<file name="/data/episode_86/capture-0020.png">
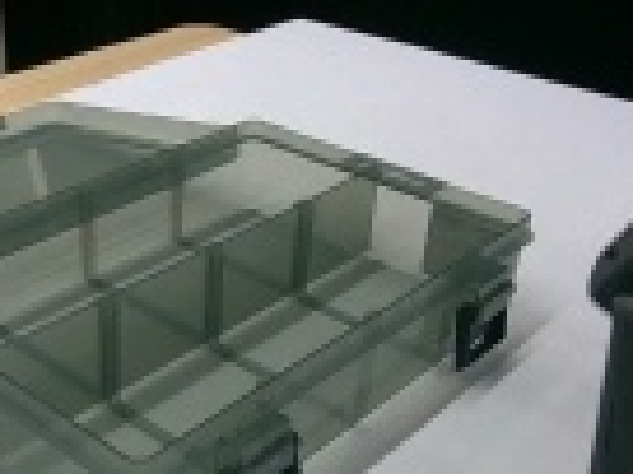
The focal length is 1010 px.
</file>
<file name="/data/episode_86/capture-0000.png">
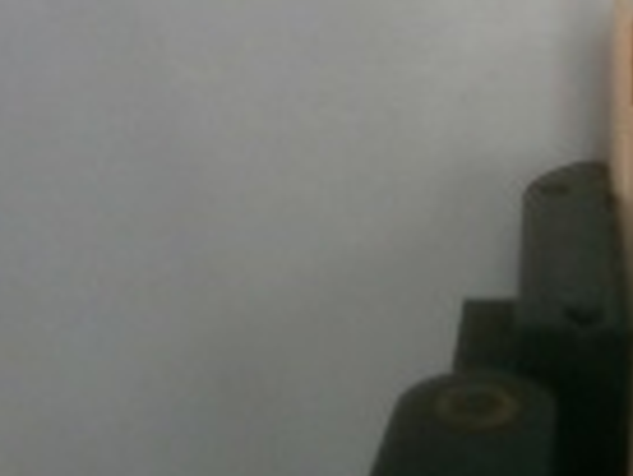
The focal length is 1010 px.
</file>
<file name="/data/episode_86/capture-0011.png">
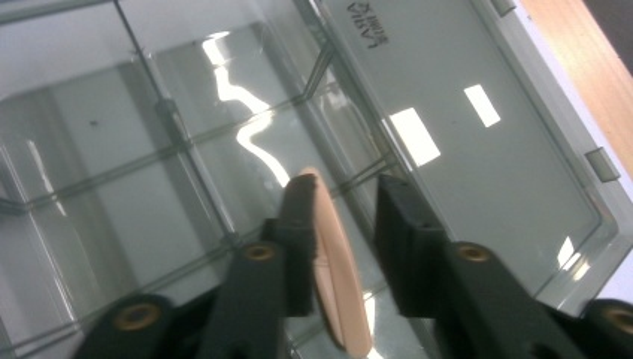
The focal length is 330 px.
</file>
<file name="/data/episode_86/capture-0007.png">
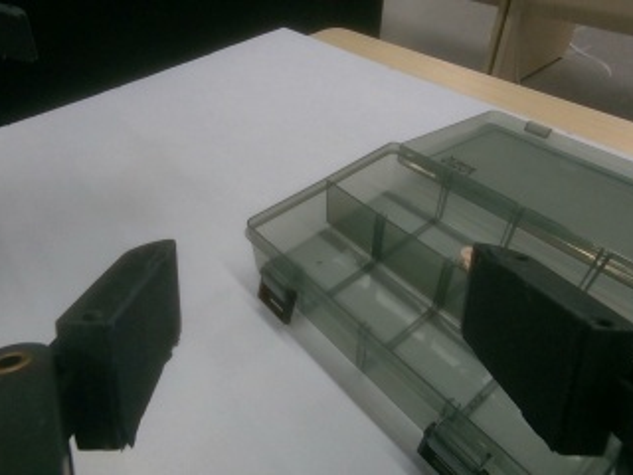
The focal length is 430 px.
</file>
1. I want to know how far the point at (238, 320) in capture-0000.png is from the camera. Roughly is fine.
Around 118 mm
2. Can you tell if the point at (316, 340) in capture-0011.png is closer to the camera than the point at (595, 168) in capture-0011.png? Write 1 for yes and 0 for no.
1
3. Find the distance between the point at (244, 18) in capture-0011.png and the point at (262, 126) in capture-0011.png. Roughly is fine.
Around 58 mm
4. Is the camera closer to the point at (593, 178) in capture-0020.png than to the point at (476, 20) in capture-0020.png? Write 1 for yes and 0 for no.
1
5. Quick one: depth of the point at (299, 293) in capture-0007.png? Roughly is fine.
Around 233 mm
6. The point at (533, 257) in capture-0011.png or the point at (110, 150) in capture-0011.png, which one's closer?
The point at (110, 150) in capture-0011.png
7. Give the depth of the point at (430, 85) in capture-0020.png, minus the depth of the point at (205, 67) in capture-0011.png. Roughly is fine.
499 mm
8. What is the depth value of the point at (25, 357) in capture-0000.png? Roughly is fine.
Around 124 mm
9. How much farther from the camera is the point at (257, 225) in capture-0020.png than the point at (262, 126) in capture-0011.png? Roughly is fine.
199 mm
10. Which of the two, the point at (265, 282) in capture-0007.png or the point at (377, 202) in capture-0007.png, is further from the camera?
The point at (377, 202) in capture-0007.png
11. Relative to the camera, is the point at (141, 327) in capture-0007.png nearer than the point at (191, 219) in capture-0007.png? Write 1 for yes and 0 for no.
1
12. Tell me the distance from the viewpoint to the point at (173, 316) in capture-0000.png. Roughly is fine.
Around 120 mm
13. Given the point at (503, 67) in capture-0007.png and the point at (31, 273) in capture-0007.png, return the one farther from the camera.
The point at (503, 67) in capture-0007.png
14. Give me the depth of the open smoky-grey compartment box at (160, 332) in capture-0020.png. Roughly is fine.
Around 325 mm
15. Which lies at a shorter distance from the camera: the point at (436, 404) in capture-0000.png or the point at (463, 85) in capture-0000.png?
The point at (436, 404) in capture-0000.png
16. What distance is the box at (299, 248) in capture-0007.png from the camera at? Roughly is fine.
Around 292 mm
